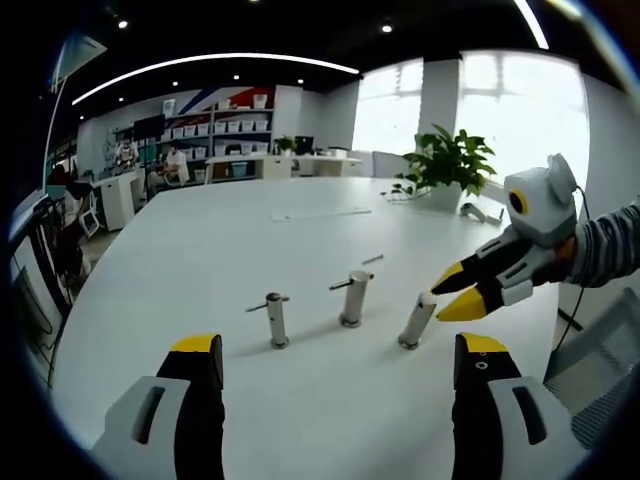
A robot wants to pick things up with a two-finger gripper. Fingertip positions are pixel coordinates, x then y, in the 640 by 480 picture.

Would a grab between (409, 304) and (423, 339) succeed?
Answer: Yes

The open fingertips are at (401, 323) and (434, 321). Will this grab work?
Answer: Yes

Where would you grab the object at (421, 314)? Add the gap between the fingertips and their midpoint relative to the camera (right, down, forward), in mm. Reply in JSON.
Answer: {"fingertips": [[409, 307], [426, 335]], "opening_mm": 40, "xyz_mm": [83, 75, 188]}

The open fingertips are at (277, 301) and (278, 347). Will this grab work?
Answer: Yes

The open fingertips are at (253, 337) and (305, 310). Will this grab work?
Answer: Yes

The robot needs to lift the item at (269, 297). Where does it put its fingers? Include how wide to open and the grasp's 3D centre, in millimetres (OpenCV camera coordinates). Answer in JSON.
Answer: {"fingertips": [[249, 325], [306, 321]], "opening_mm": 52, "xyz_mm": [-50, 71, 176]}

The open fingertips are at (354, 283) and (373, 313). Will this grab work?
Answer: Yes

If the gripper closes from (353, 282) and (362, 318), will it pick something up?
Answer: Yes

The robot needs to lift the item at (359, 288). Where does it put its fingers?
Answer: [[316, 304], [380, 296]]

